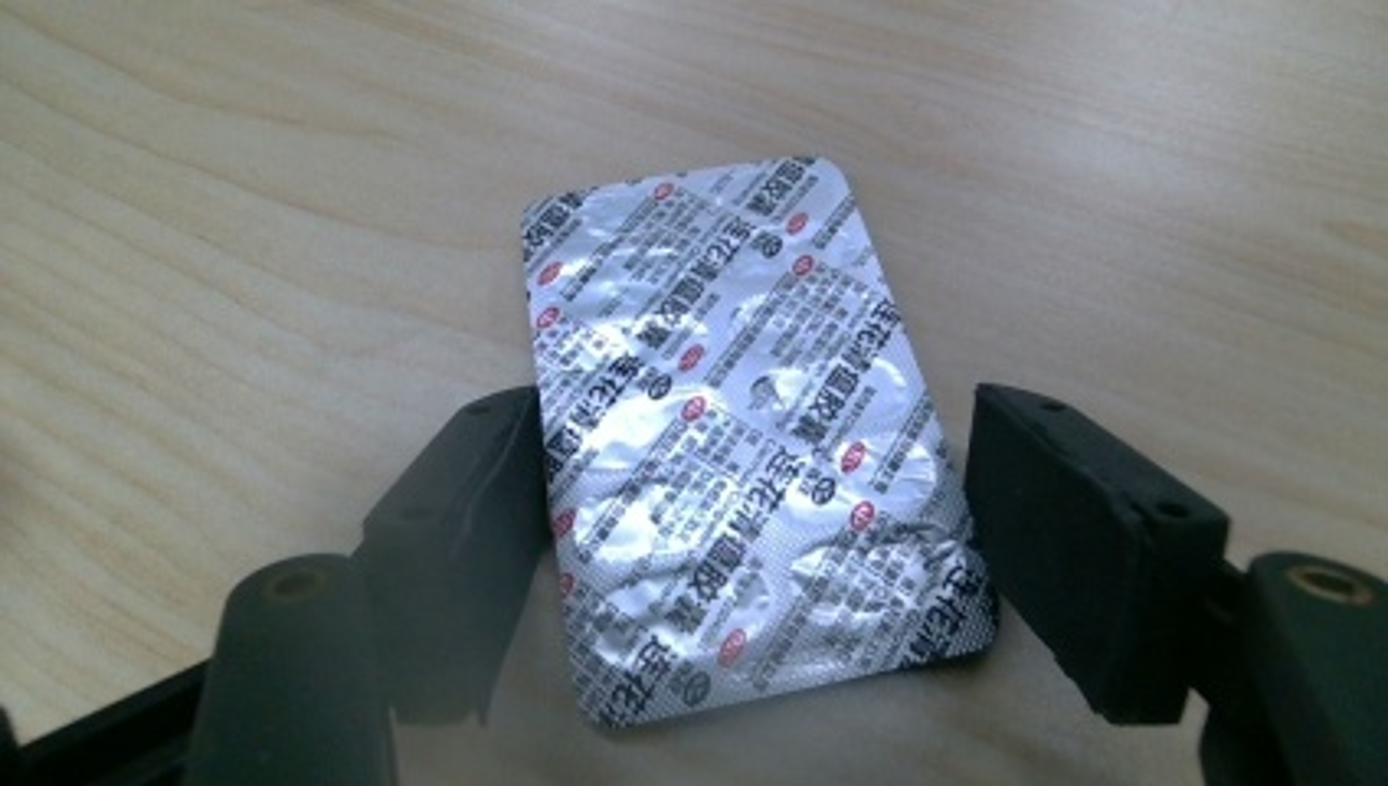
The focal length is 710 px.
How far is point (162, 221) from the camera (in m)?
0.132
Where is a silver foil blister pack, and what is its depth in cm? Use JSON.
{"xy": [774, 574], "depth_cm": 9.4}
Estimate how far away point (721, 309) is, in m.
0.111
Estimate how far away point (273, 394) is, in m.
0.117
